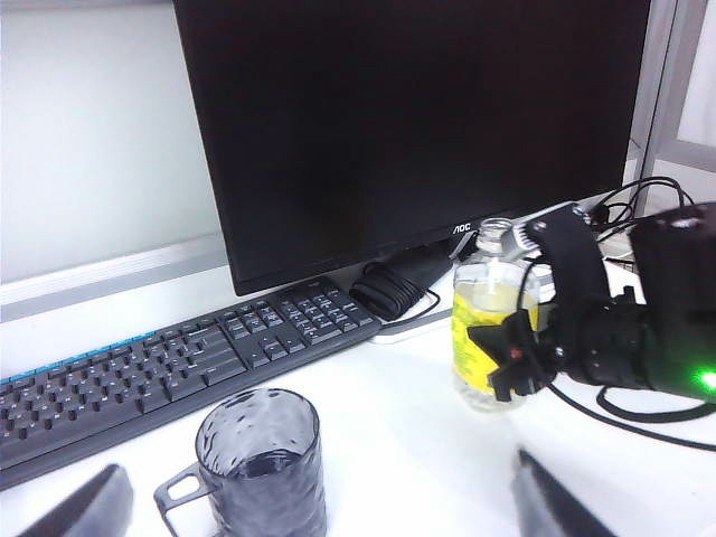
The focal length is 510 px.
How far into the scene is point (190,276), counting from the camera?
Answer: Around 56.3 centimetres.
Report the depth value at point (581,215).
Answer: Around 37.8 centimetres.
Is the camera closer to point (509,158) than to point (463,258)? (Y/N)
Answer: Y.
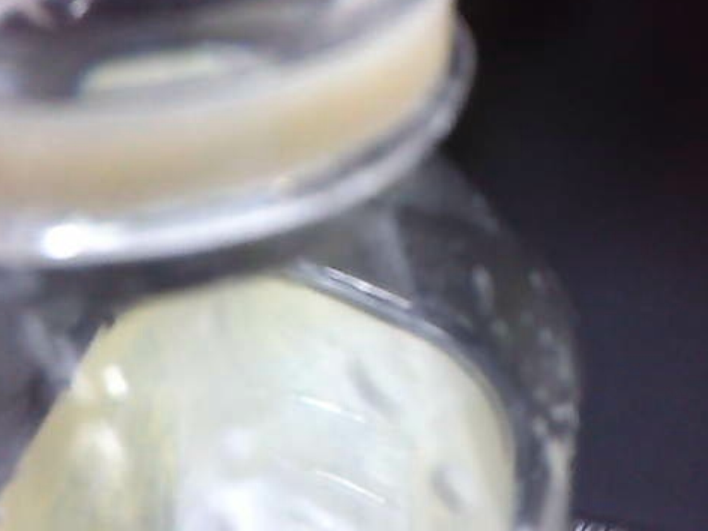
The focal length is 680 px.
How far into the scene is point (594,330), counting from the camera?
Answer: Around 19.6 centimetres.
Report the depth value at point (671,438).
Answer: Around 21.6 centimetres.
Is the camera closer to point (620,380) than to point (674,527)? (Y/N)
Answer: Y.
